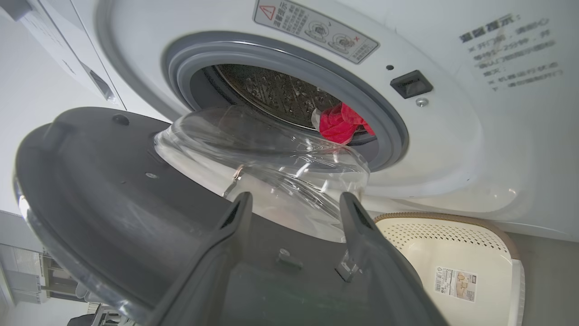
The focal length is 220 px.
Query: How far away from the viewer does the surface at (x=434, y=271) sit? Roughly is fine.
Result: 47 cm
Query: Looking at this photo, what's the depth of the surface at (x=521, y=174)? Roughly is fine.
Result: 22 cm
Query: Let me know whether the surface at (x=386, y=29) is farther from the camera than 7.6 cm. Write 1 for yes and 0 for no.
Result: 1
Query: Does the surface at (x=489, y=204) lie beyond 23 cm of the camera? Write 1 for yes and 0 for no.
Result: 1
Query: Which is closer to where the photo was taken from, the surface at (x=470, y=208) or the surface at (x=510, y=127)?
Result: the surface at (x=510, y=127)
Query: Find out if the surface at (x=478, y=49) is farther than 29 cm from the camera
Write 1 for yes and 0 for no.
Result: 0
